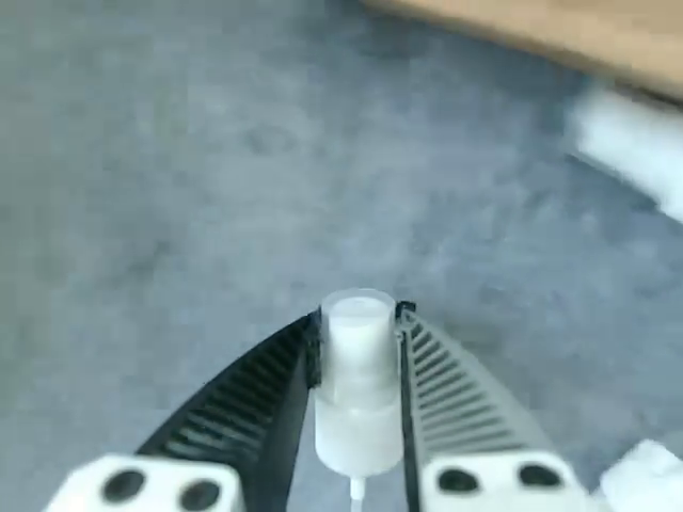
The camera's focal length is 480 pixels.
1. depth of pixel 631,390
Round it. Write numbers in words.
Thirteen centimetres.
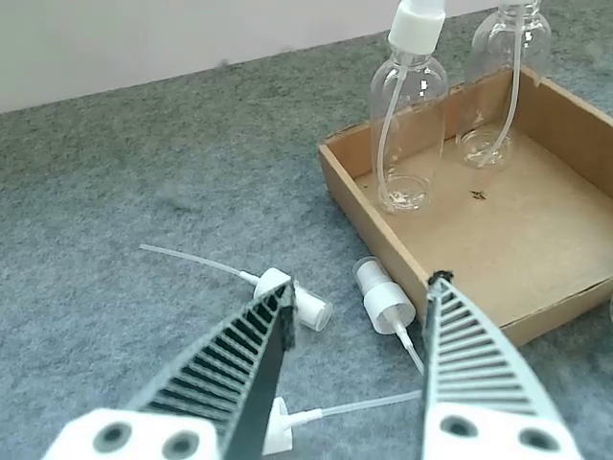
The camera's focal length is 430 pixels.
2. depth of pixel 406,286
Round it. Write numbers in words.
Twenty-two centimetres.
